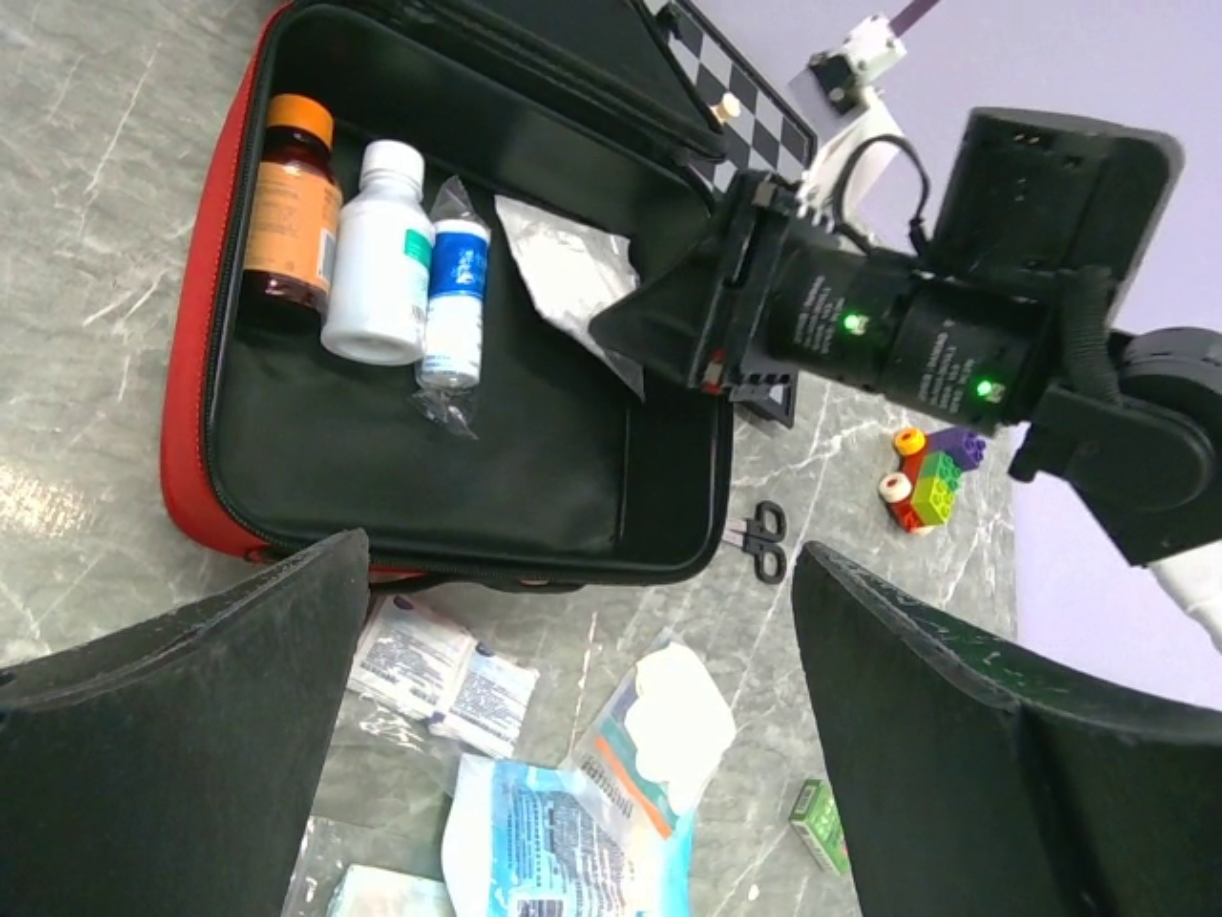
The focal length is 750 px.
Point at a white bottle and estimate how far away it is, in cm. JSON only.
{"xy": [379, 291], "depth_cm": 33.3}
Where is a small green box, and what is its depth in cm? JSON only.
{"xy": [816, 820], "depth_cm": 51.8}
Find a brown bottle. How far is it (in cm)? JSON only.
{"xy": [294, 218], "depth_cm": 31.1}
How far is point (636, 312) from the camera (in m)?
0.378
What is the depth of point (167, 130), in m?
0.340
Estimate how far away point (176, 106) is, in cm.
34.5
